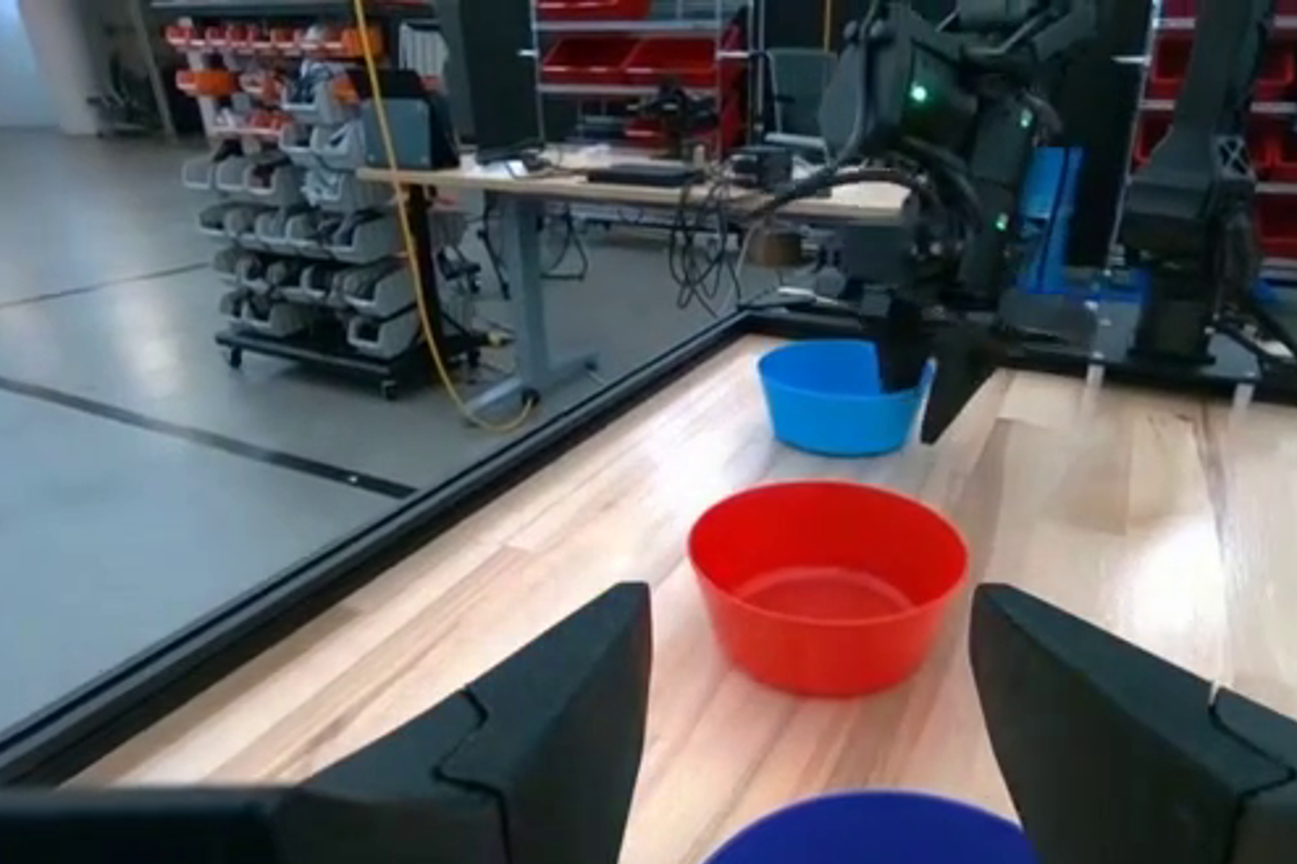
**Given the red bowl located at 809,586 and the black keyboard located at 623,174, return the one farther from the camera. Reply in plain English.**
Between the red bowl located at 809,586 and the black keyboard located at 623,174, the one lying at greater depth is the black keyboard.

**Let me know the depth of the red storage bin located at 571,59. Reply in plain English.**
The distance from the camera to the red storage bin located at 571,59 is 4.619 m.

